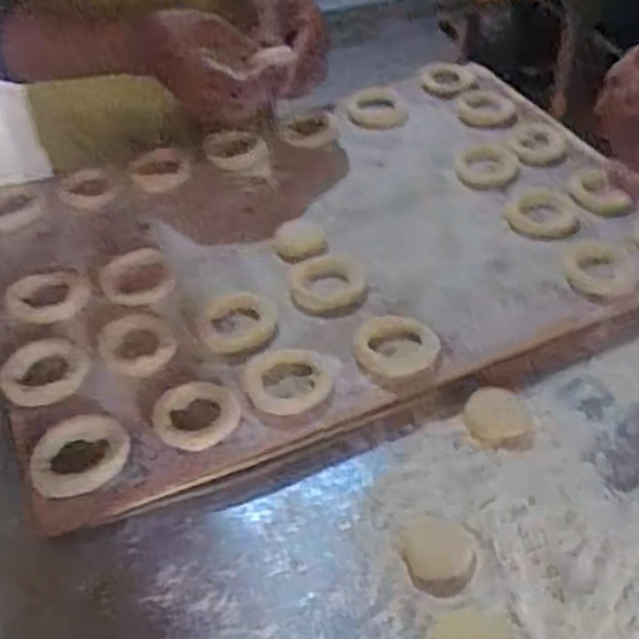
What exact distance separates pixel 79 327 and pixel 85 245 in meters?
0.112

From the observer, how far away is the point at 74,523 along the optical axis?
1.755 feet

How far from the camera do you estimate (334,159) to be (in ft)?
2.730

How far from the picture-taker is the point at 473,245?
28.36 inches

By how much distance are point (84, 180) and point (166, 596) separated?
18.02 inches

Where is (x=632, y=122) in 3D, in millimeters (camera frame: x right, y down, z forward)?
(230, -144, 589)

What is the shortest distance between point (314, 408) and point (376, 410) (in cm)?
4.8

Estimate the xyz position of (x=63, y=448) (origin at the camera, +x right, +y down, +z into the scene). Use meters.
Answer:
(-0.179, 0.090, 0.562)

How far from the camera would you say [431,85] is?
93.9 centimetres

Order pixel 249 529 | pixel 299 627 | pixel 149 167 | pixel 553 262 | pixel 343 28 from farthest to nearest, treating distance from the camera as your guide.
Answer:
pixel 343 28, pixel 149 167, pixel 553 262, pixel 249 529, pixel 299 627

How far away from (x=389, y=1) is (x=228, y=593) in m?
1.726

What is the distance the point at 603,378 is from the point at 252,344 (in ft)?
0.901

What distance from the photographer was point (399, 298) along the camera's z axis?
671mm

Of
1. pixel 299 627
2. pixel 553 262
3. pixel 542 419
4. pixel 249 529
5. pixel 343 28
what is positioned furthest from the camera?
pixel 343 28

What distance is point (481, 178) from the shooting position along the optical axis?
2.619 ft

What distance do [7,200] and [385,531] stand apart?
0.528 metres

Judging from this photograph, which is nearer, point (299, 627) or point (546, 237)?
point (299, 627)

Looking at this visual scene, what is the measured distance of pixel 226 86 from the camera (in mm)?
795

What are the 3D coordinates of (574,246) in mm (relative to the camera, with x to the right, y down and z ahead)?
(224, -64, 705)

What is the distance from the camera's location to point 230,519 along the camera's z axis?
53.9cm

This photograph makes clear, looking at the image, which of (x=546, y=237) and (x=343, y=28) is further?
(x=343, y=28)

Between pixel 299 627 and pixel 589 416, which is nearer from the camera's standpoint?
pixel 299 627

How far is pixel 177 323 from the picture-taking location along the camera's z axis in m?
0.648
